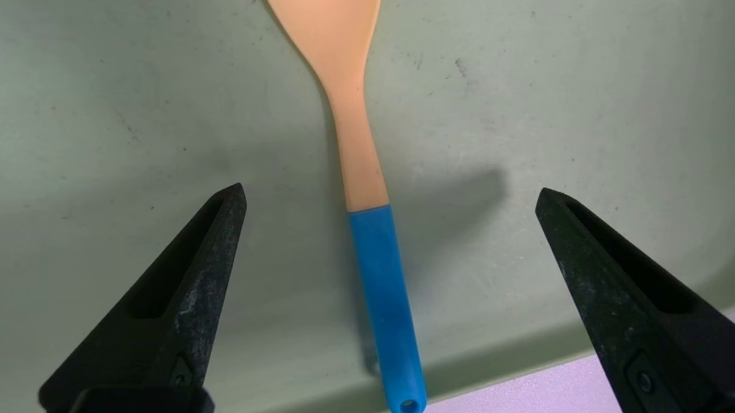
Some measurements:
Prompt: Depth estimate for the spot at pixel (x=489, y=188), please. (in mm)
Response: Roughly 143 millimetres.

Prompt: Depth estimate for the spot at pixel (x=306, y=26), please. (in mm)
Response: Roughly 120 millimetres.

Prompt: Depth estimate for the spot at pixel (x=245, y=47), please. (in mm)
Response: Roughly 124 millimetres.

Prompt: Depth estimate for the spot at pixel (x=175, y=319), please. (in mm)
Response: Roughly 73 millimetres.

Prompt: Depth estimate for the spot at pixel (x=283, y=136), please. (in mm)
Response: Roughly 131 millimetres.

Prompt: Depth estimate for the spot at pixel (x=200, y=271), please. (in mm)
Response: Roughly 85 millimetres.

